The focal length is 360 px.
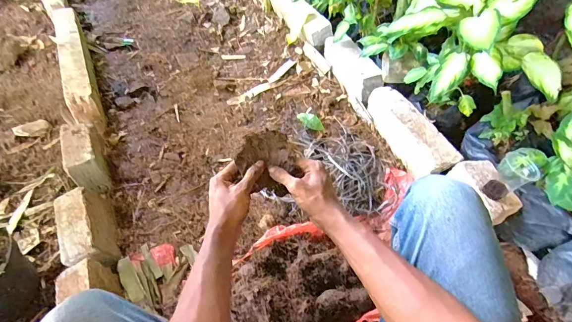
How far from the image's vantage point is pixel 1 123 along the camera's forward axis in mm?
1210

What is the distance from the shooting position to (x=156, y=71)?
134.6 centimetres

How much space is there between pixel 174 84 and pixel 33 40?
2.459 feet

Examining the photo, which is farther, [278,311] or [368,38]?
[368,38]

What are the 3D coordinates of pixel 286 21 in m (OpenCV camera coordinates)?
(0.001, -0.546, 1.391)

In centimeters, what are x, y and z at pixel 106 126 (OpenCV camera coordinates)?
(-57.9, -11.3, 114.5)

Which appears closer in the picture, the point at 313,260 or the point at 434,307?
the point at 434,307

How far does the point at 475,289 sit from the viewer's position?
1.423 feet

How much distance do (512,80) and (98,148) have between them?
1.184 meters

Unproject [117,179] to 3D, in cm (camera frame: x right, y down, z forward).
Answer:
(-48.0, 5.3, 101.1)

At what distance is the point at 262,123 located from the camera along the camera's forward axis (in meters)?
1.160

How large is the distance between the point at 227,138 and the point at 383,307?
0.815 metres

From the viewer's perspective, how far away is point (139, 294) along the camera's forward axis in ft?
2.571

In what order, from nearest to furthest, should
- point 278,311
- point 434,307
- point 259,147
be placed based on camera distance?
point 434,307 → point 259,147 → point 278,311

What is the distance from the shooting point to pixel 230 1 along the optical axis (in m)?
1.583

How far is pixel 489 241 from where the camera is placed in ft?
1.525

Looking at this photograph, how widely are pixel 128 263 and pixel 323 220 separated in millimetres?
537

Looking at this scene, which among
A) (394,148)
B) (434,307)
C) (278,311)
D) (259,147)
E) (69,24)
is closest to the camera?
(434,307)

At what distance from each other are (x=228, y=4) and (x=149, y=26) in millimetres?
353

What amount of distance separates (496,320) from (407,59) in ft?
2.476

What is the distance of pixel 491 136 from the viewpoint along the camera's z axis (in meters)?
0.895

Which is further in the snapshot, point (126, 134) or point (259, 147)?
point (126, 134)

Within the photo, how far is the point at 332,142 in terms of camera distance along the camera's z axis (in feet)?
3.507
